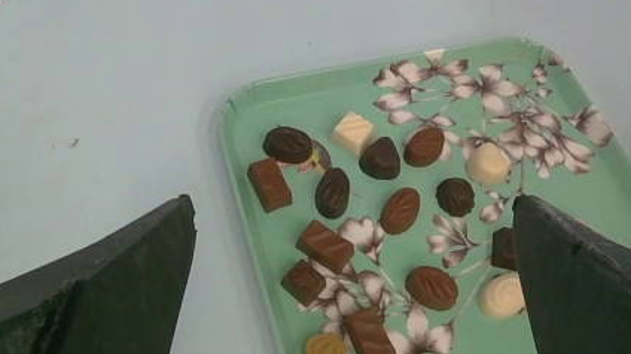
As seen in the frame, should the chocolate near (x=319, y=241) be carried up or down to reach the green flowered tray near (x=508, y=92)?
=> Up
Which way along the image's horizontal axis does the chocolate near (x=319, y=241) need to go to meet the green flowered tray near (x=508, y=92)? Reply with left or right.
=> Right
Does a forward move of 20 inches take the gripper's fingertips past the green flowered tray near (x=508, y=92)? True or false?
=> True
